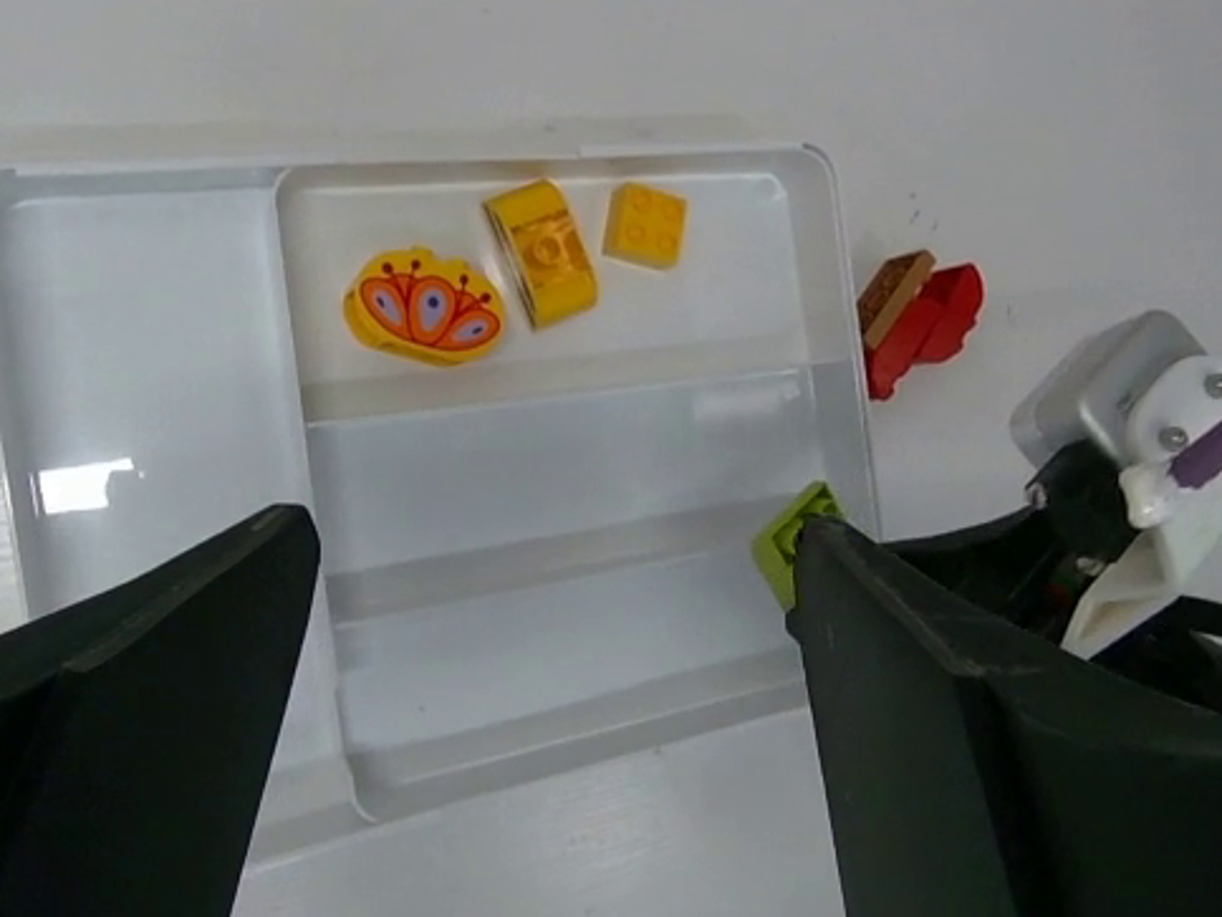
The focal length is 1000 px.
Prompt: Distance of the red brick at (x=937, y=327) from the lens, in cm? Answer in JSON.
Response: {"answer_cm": 50.9}

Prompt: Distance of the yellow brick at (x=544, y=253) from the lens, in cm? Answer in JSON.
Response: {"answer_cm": 43.9}

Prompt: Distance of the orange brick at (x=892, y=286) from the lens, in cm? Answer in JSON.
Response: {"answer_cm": 51.4}

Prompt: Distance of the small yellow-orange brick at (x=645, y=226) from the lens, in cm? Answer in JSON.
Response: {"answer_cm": 45.6}

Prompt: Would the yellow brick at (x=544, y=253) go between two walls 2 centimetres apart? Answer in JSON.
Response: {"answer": false}

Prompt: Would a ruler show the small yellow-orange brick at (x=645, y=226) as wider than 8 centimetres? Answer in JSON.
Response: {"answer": false}

